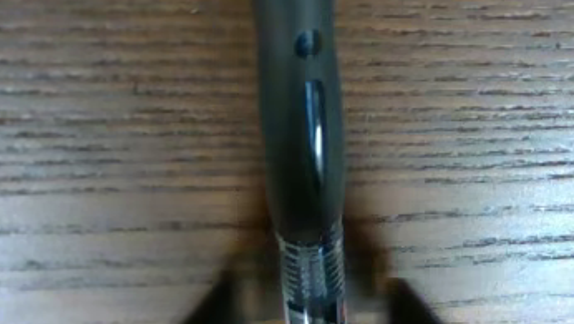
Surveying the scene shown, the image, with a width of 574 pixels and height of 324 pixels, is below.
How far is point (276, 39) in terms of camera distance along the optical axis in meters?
0.069

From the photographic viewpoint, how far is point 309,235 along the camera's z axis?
0.081 m

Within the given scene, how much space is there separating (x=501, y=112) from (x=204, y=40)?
4.7cm

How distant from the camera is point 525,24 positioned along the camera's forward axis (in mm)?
76

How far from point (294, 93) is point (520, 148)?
4.1 cm

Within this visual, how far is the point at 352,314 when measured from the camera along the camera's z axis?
103 mm

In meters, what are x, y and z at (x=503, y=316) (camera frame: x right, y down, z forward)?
(0.042, 0.030, 0.105)

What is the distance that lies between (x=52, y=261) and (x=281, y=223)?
42 millimetres

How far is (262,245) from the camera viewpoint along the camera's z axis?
95 millimetres

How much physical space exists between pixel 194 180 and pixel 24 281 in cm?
3.7

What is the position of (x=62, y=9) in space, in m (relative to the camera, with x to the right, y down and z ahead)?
(-0.031, -0.021, 0.074)

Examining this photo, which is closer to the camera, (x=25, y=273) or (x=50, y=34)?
(x=50, y=34)

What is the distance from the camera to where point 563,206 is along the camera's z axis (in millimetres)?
92

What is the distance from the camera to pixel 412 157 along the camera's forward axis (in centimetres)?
8.7

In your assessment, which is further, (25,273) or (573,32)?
(25,273)

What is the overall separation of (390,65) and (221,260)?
0.045 metres

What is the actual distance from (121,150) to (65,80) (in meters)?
0.013

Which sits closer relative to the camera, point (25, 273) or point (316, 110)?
point (316, 110)

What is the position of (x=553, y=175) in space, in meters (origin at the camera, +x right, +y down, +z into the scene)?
(0.045, 0.002, 0.089)

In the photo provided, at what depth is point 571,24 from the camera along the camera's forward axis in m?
0.076

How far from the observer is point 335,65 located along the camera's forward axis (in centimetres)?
7.2
